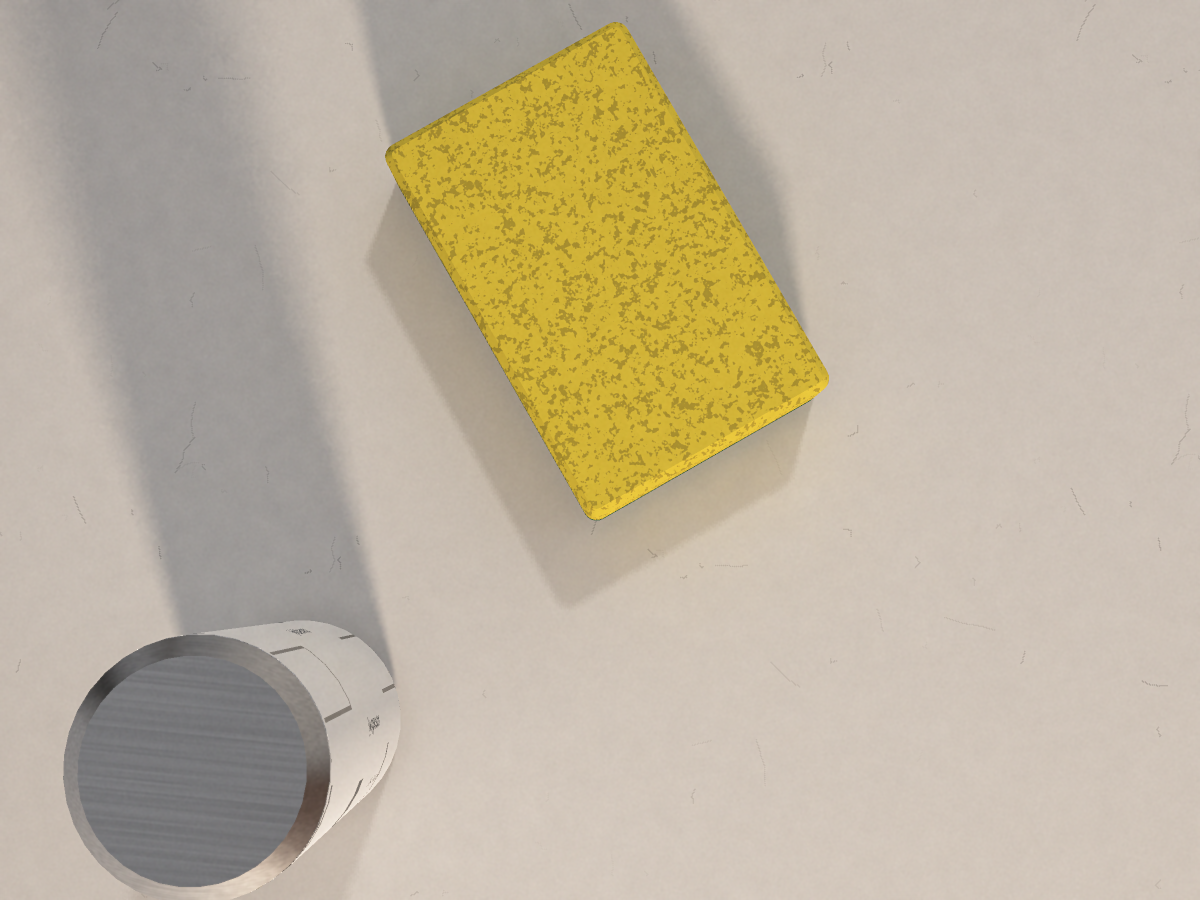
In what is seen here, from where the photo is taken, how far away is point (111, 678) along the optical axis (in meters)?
0.35

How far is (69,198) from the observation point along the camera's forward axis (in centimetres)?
49.4

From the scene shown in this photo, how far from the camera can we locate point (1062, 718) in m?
0.48

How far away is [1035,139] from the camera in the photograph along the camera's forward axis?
1.625 ft

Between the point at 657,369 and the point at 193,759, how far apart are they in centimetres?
16.6

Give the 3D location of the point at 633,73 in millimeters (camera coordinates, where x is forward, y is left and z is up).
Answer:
(465, -9, 98)

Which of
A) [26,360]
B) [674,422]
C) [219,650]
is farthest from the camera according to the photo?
[26,360]

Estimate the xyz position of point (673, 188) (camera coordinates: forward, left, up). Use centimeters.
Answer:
(46.3, -1.9, 6.8)

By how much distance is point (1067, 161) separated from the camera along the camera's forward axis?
0.49m

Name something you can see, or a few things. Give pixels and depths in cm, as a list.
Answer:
- can [227, 755]: 35.0 cm

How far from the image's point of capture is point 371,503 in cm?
48.8

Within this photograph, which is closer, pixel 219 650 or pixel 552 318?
pixel 219 650

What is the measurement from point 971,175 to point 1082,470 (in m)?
0.09

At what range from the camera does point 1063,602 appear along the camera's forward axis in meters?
0.49

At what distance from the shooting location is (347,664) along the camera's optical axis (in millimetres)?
424

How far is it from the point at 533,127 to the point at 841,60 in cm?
9.4

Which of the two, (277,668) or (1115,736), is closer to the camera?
(277,668)

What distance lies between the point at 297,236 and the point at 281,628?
0.12 meters
